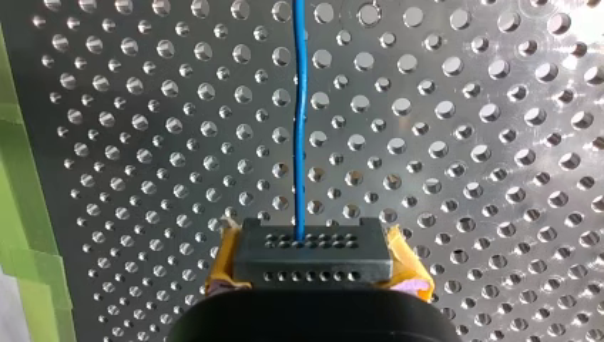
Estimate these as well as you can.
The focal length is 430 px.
**Tell me the distance from the camera to point column 351, row 211. (in cm) Answer in a sentence.**
Its depth is about 23.9 cm.

**Tell me the distance from the camera to point column 520, row 208. (in cm) Answer in a sentence.**
Its depth is about 21.8 cm.

**Tell me the distance from the camera to point column 589, row 275. (in cm) Answer in a sentence.**
Its depth is about 22.5 cm.

**Tell me the distance from the camera to point column 107, row 59. (in cm) Answer in a sentence.**
Its depth is about 22.6 cm.

**Tell me the distance from the camera to point column 460, row 34. (in cm) Answer in a sentence.**
Its depth is about 19.0 cm.

